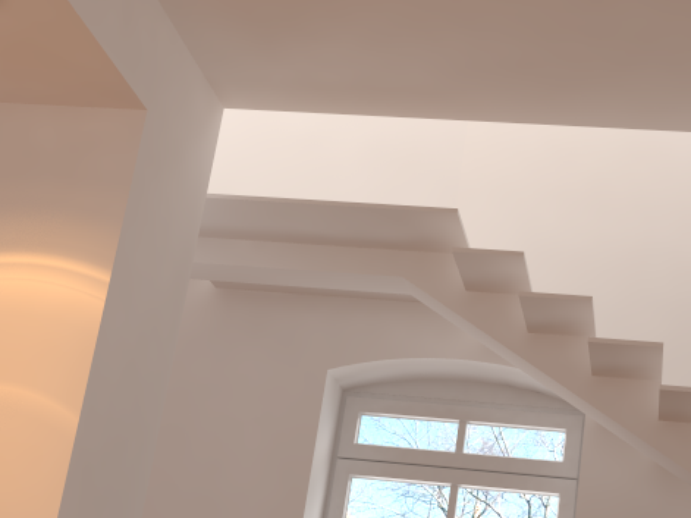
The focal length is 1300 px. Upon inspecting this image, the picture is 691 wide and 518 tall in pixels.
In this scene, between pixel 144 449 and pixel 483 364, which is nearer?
pixel 144 449

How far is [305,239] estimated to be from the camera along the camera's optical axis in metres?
6.01

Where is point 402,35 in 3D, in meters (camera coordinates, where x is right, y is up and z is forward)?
(0.22, 0.83, 4.97)

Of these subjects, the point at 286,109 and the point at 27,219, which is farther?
the point at 286,109

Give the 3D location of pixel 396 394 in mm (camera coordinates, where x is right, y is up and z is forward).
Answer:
(266, -702, 6755)

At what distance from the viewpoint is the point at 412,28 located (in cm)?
492

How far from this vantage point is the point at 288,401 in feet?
21.3

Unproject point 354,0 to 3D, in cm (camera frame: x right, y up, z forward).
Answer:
(4, 93, 481)

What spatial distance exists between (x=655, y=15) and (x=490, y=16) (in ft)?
1.94

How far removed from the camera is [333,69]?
530 centimetres

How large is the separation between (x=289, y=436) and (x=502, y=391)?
1.12m

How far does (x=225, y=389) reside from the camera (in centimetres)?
659

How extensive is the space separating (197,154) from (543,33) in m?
1.56

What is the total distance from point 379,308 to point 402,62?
5.77 feet

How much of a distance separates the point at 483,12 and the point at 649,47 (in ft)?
2.04

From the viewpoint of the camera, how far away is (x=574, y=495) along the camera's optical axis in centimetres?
632

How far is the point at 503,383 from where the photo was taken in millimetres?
6623

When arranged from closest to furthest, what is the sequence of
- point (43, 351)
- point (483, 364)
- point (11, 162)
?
1. point (43, 351)
2. point (11, 162)
3. point (483, 364)

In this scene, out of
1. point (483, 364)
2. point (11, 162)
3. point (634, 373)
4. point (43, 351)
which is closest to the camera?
point (43, 351)

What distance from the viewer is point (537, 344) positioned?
18.5ft

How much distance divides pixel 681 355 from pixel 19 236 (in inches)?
122

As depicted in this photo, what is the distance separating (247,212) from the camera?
5.82 meters

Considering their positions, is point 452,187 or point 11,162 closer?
point 11,162
